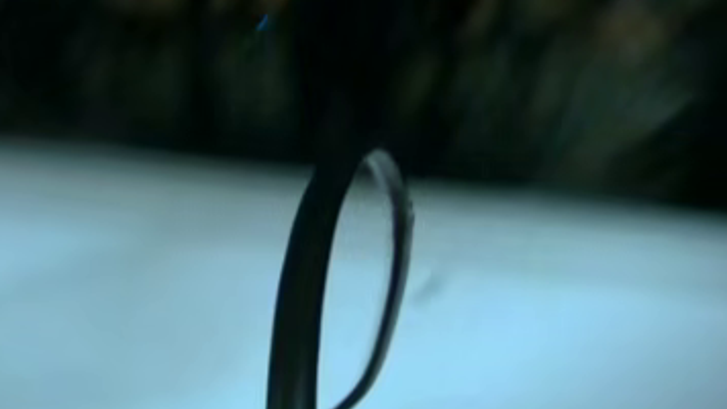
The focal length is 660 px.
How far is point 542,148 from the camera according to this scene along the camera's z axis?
1.833 ft

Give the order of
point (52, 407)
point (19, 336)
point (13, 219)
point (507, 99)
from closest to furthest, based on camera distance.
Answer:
point (507, 99)
point (13, 219)
point (19, 336)
point (52, 407)

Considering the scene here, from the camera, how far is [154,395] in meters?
0.678

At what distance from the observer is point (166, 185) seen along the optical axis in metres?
0.552

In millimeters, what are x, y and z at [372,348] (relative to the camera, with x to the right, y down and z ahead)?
(7, 134, 615)

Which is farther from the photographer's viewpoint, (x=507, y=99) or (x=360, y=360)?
(x=360, y=360)

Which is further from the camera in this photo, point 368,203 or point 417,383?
point 417,383

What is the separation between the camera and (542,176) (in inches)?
22.39

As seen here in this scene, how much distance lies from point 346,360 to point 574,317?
0.679ft

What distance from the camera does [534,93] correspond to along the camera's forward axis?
0.540m

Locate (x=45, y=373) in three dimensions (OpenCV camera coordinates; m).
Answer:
(-0.343, 0.182, 0.677)

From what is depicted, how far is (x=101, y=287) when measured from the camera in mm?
609

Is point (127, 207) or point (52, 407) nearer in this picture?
point (127, 207)

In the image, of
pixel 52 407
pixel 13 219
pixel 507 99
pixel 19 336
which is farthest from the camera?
pixel 52 407

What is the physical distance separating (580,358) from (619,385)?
4.7 cm

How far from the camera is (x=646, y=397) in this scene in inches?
24.07

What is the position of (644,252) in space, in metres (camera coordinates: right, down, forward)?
(0.221, 0.039, 0.549)

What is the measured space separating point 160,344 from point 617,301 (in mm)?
420

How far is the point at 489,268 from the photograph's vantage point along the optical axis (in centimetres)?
56.2

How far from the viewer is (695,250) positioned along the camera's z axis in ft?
1.793

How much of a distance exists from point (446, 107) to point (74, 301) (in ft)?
1.299

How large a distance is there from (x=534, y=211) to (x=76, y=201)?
1.274 feet

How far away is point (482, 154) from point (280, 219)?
6.97 inches
